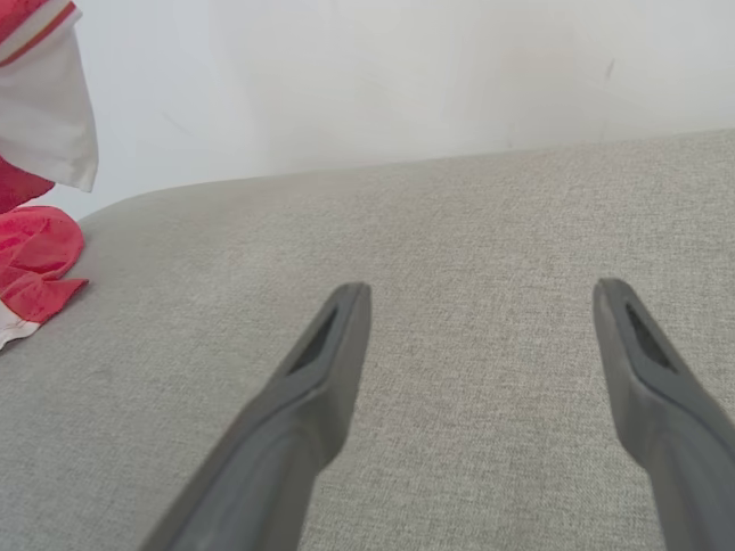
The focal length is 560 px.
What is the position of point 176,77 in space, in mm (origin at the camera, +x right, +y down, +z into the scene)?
(-231, -247, 765)

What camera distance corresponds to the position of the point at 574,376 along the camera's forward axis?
202 millimetres

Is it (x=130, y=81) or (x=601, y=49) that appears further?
(x=130, y=81)

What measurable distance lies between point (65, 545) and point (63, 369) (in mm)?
133

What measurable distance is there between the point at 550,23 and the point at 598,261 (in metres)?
0.354

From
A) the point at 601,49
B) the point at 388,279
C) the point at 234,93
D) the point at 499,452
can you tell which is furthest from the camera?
the point at 234,93

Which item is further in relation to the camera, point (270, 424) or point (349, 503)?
point (349, 503)

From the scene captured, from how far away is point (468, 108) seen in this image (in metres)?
0.599

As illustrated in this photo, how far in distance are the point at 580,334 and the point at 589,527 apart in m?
0.082

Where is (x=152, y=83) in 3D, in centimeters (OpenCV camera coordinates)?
(-26.8, -24.6, 79.2)

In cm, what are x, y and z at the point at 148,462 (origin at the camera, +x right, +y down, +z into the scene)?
(-9.2, 8.1, 26.7)

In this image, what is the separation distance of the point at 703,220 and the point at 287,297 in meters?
0.225

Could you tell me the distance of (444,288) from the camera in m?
0.279

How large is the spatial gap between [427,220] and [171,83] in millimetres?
553

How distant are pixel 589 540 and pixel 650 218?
0.562ft

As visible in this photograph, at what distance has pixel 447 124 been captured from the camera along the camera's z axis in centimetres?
62.3

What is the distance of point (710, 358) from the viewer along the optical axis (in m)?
0.183

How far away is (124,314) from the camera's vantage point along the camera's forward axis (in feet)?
1.270

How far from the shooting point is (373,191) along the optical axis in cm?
42.0

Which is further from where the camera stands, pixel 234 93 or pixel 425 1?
pixel 234 93

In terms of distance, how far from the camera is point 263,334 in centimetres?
30.6

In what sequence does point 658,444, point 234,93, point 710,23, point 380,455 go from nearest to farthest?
point 658,444 < point 380,455 < point 710,23 < point 234,93

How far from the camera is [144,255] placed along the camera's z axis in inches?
18.16
